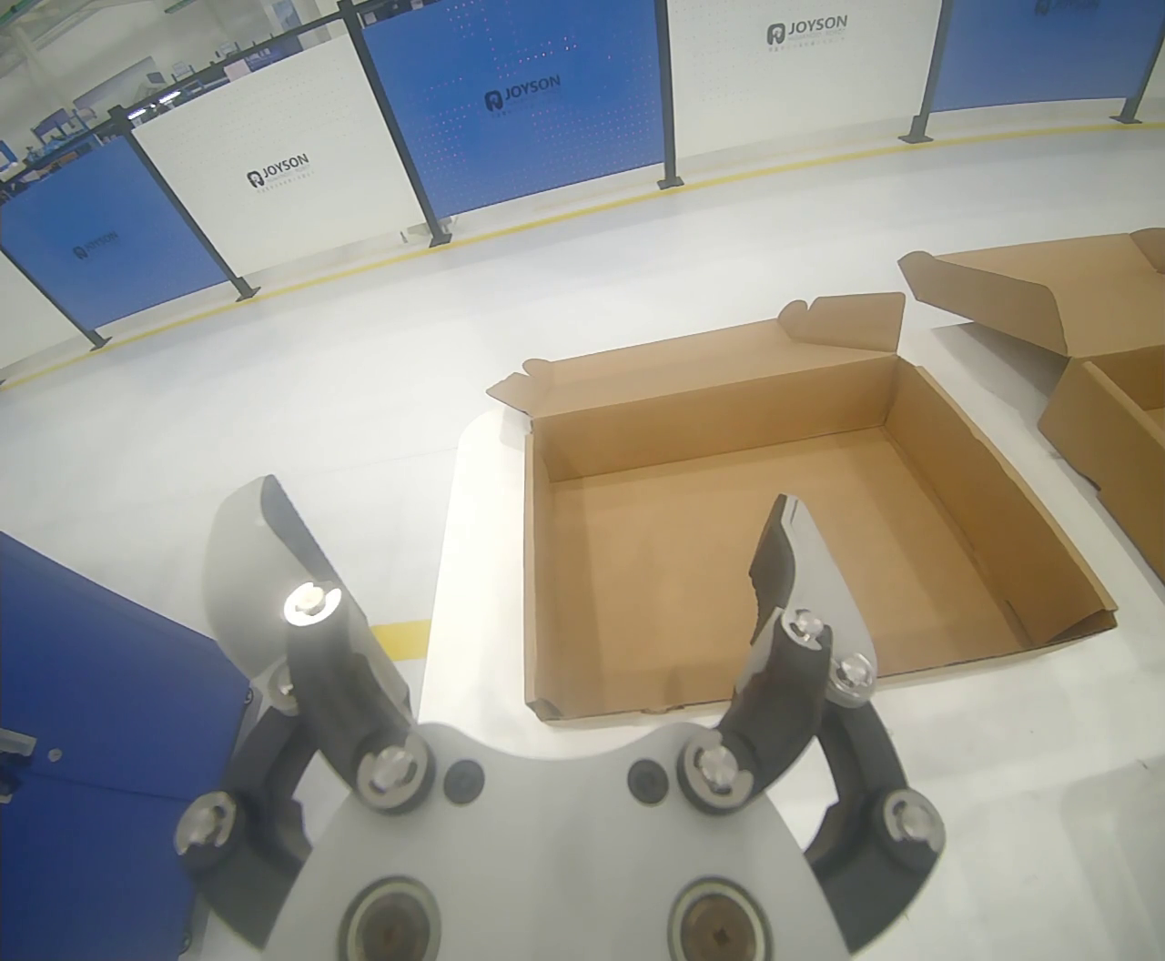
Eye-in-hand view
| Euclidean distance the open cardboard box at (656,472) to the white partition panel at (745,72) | 305.1 centimeters. |
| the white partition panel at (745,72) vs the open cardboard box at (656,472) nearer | The open cardboard box. |
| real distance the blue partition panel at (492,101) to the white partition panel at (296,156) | 128.5 centimeters. |
